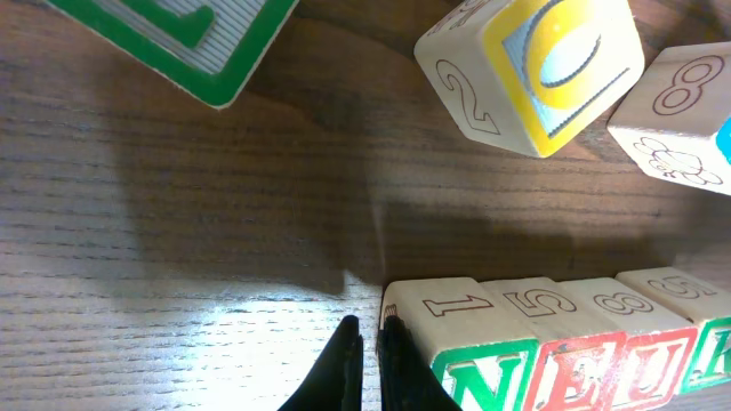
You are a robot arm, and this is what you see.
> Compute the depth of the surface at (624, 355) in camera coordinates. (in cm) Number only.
10.3
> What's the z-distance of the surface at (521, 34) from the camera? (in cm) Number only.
6.5
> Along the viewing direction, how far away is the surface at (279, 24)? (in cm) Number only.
5.4
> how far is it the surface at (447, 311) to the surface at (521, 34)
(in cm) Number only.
6.6
